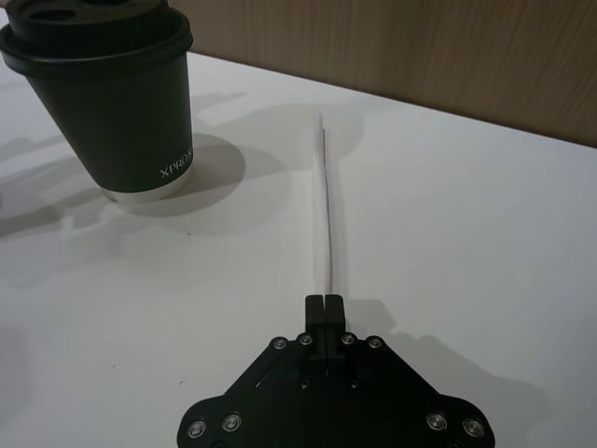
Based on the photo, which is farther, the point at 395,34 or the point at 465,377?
the point at 395,34

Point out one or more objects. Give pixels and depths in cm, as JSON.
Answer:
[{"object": "straw", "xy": [326, 215], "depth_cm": 23.0}, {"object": "cup", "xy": [120, 103], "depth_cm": 17.4}]

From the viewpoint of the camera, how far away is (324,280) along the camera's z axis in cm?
19.7

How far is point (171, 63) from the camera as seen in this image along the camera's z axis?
0.177 meters

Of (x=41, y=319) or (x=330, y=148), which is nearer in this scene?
(x=41, y=319)

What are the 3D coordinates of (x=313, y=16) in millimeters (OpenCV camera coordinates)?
(16, -184, 323)

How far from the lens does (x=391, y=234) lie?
226mm

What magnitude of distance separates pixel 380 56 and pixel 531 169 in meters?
0.154

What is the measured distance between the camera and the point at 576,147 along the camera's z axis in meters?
0.286

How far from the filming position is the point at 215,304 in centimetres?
19.1

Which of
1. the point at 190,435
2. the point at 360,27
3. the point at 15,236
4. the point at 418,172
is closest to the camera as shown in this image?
the point at 190,435

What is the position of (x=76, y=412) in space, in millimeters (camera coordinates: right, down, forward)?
(-92, 79, 152)

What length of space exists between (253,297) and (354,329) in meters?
0.055

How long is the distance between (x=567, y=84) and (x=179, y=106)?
280 millimetres

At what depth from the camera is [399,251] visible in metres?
0.218

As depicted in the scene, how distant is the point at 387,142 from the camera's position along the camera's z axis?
284mm

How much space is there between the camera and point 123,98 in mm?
172

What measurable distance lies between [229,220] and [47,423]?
130 millimetres
